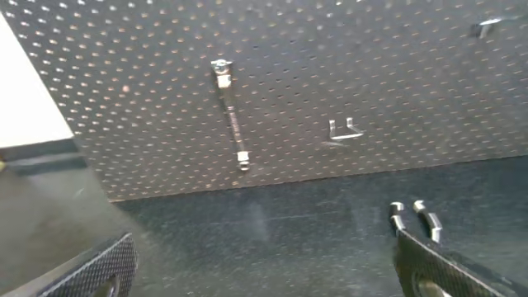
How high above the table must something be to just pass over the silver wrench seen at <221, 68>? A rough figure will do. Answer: The top of the silver wrench seen at <221, 68> is 23 centimetres above the table.
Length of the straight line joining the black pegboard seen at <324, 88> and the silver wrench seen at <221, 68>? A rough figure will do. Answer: The silver wrench seen at <221, 68> lies at a distance from the black pegboard seen at <324, 88> of about 16 centimetres.
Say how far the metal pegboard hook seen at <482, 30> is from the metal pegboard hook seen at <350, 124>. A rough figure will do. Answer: The segment joining the metal pegboard hook seen at <482, 30> and the metal pegboard hook seen at <350, 124> has a length of 21 centimetres.
